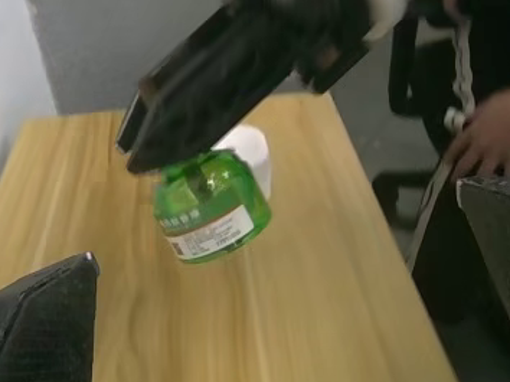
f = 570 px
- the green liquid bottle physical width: 4.1 centimeters
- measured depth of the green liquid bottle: 21.8 centimeters
